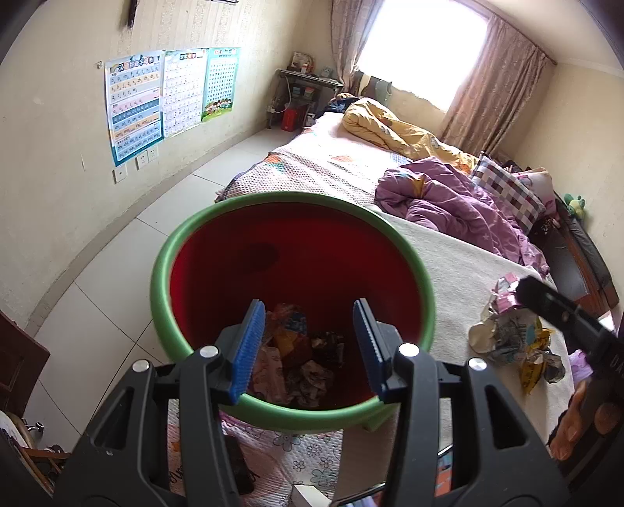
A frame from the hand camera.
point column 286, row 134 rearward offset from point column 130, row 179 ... 56.6 inches
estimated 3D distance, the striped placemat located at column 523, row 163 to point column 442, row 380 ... Not visible
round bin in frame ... Yes
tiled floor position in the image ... column 116, row 273
